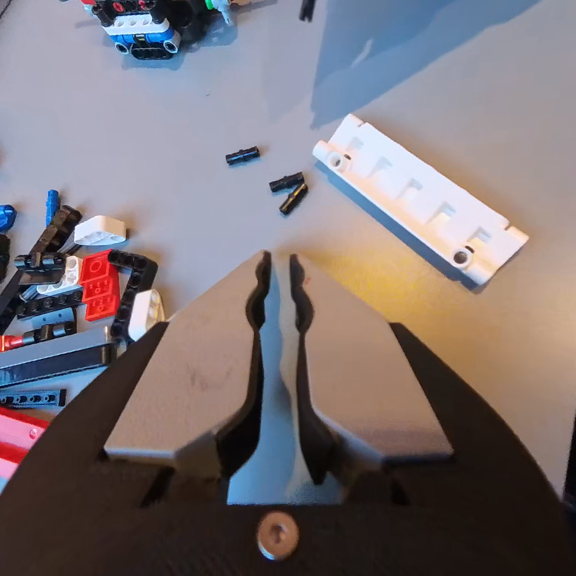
Q: Compared with point (448, 0), is point (550, 435) farther from the camera?
A: No.
Q: camera to point (436, 451) distance pls
A: 6.5 cm from the camera.
Q: If I drew a straight line from point (355, 337) to point (168, 33), how long would it be?
A: About 19.1 cm.
Q: Farther one, point (355, 337) or point (168, 33)?
A: Probably point (168, 33).
Q: Checking: how far is point (550, 435) from point (436, 451)?
A: My estimate is 8.7 cm.
Q: What is the true 3D distance from point (315, 408) to point (448, 0)?
A: Roughly 20.1 cm in a straight line.
Q: What's the distance to point (482, 454) from the camera position?
A: 6.4 cm or so.
